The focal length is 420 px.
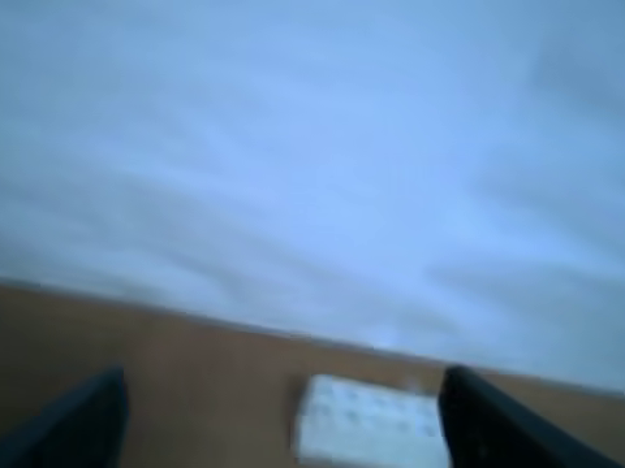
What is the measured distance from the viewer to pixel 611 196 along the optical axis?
0.50m

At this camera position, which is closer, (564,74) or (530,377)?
(564,74)

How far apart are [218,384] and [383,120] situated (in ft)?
1.26

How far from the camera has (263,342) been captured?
616 millimetres

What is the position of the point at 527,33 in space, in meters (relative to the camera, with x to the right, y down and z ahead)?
(0.198, -0.186, 0.402)

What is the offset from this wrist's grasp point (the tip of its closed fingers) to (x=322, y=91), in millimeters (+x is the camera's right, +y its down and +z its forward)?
(16, -181, 334)

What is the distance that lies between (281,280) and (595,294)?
42.0 centimetres

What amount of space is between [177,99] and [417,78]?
24.5 centimetres

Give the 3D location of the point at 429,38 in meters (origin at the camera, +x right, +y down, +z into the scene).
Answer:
(0.109, -0.184, 0.403)

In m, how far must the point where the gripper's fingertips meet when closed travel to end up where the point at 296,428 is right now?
0.46

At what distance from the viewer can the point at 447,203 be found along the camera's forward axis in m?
0.51

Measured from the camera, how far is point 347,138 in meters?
0.46

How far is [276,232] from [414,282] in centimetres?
20.1

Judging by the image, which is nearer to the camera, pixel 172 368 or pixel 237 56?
pixel 237 56

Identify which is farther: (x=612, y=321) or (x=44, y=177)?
(x=612, y=321)

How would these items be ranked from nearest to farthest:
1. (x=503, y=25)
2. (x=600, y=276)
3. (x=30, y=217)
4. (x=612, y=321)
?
(x=503, y=25), (x=30, y=217), (x=600, y=276), (x=612, y=321)

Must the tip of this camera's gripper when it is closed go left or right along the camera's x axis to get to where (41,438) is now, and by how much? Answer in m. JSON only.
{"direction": "left", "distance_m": 0.035}

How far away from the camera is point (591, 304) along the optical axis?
0.60 m

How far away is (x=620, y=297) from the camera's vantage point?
58.8 centimetres

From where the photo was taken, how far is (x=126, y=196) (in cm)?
50.3

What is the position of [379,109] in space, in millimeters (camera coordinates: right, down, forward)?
(68, -128, 441)

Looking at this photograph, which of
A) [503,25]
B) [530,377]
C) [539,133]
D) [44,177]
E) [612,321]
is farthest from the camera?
[530,377]

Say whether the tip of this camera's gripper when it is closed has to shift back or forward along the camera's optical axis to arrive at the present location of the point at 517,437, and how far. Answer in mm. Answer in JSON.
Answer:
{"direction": "back", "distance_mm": 25}

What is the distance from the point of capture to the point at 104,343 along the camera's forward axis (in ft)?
1.79

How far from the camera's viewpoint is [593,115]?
0.45 metres

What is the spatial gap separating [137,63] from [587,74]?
0.44m

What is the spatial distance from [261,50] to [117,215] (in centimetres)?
27.5
